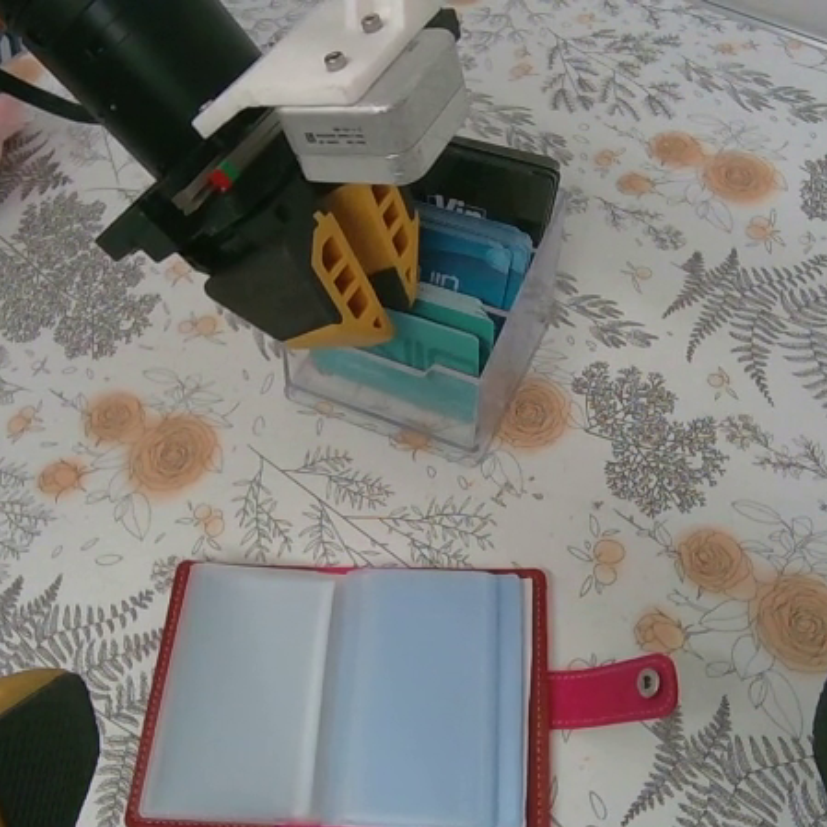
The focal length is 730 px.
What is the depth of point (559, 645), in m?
0.292
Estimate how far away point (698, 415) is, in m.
0.336
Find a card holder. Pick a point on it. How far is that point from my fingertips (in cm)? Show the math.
Where the fingertips would meet: at (455, 705), depth: about 9.4 cm
Card holder: at (336, 704), depth: about 28.1 cm
Forward = object depth - fingertip depth = 28.1 - 9.4 = 18.7 cm
Right of the fingertips: about -4.5 cm
Down from the fingertips: about 6.8 cm
Total distance = sqrt(forward^2 + right^2 + down^2) = sqrt(18.7^2 + (-4.5)^2 + 6.8^2) = 20.4 cm
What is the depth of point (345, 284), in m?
0.265
